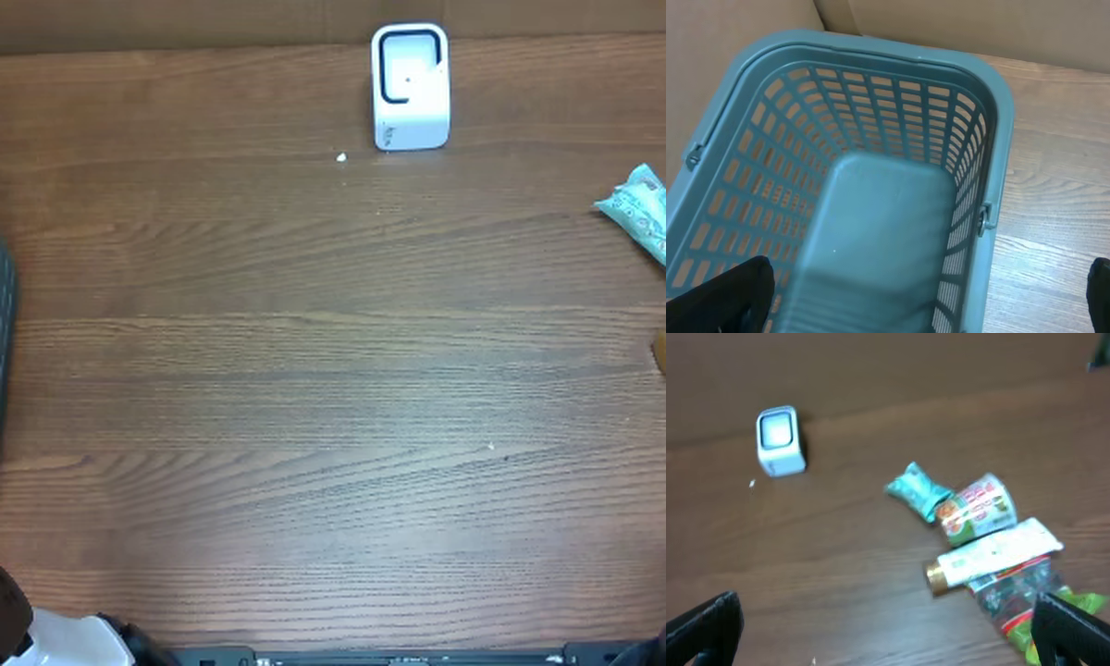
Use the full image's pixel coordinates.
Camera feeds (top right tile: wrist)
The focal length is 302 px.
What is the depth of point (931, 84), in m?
0.312
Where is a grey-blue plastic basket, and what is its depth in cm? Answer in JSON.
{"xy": [989, 120], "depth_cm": 28.4}
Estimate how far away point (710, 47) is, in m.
0.449
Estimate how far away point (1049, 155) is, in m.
0.566
